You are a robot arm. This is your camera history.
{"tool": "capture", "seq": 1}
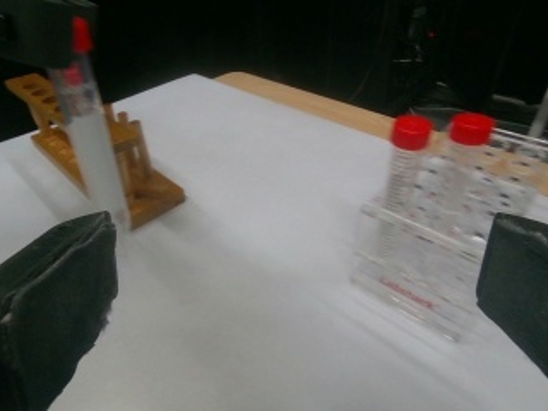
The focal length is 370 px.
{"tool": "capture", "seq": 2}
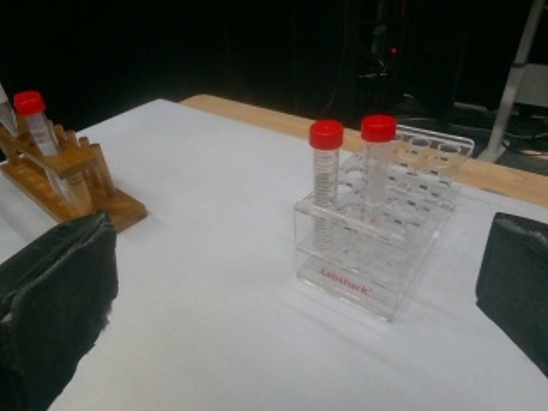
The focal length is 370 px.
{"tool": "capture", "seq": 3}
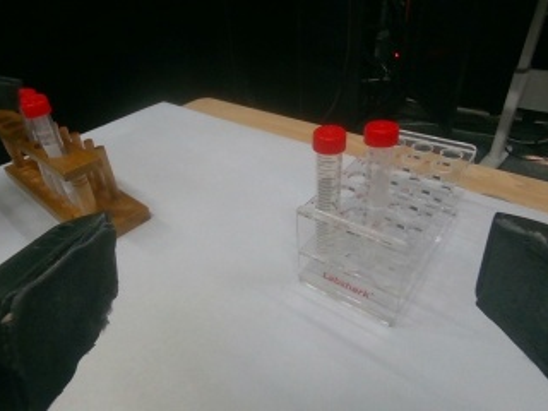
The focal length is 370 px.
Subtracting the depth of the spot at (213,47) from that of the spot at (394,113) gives 492 millimetres.
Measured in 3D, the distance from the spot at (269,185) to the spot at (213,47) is 1344 millimetres.
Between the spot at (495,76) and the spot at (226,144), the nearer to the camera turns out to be the spot at (226,144).
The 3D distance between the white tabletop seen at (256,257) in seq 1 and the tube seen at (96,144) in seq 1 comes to 169 millimetres.
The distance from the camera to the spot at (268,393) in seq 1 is 217 millimetres.
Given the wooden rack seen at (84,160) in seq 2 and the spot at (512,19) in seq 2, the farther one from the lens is the spot at (512,19) in seq 2.
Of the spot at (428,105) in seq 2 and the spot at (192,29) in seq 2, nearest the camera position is the spot at (192,29) in seq 2.
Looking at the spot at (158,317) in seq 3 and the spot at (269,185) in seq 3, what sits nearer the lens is the spot at (158,317) in seq 3.
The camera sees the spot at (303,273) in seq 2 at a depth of 295 millimetres.
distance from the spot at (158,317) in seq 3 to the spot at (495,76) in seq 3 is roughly 2157 millimetres
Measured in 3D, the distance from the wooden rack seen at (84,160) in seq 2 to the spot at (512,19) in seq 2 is 2095 millimetres.
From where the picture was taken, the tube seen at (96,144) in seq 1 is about 162 millimetres away.
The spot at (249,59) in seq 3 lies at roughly 1666 millimetres from the camera.
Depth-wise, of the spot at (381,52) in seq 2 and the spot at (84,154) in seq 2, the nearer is the spot at (84,154) in seq 2.
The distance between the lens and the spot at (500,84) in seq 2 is 1932 millimetres.
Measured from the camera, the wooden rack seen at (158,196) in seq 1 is 346 millimetres away.
